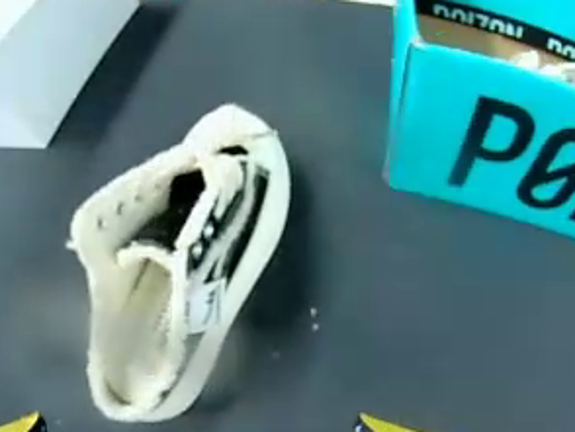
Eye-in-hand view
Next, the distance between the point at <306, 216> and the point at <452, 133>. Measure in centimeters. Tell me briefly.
13.9 centimetres or so.

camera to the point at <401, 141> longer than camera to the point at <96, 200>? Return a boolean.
True

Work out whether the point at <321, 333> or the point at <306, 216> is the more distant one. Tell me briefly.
The point at <306, 216>.

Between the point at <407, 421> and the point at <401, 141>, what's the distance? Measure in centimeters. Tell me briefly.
Estimated: 20.1 centimetres.

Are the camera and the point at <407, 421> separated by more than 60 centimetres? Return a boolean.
False

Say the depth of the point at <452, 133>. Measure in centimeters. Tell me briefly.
Looks like 27.3 centimetres.

